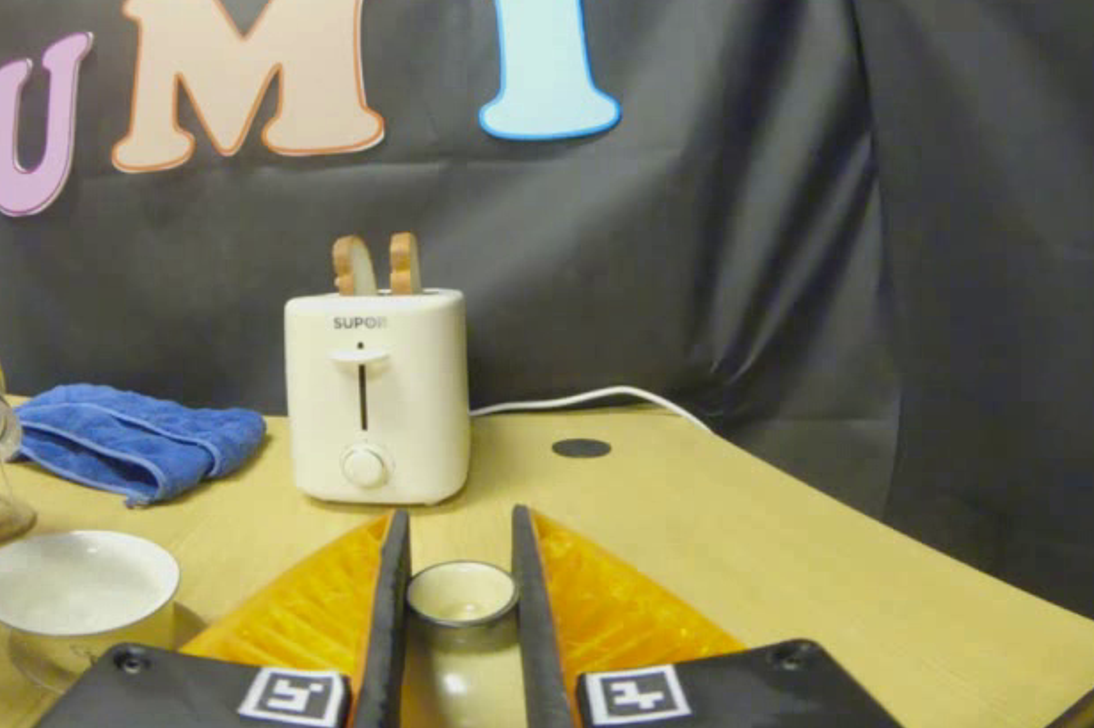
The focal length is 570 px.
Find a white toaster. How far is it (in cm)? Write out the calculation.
Location: (375, 395)
Edge pixels: (286, 402), (465, 395)
Apparent size = sqrt((465 - 286)^2 + (402 - 395)^2) = 179 px
Physical size ≈ 14.4 cm
Distance = focal length * physical size / apparent size = 570 * 14.4 / 179 = 45.9 cm
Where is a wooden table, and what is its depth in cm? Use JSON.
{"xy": [753, 560], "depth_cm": 29.1}
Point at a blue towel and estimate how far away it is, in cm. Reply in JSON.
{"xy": [132, 439], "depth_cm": 43.0}
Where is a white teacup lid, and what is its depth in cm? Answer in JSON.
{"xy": [464, 657], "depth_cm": 9.8}
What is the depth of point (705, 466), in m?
0.48
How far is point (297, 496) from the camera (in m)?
0.44
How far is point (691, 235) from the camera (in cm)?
67.7
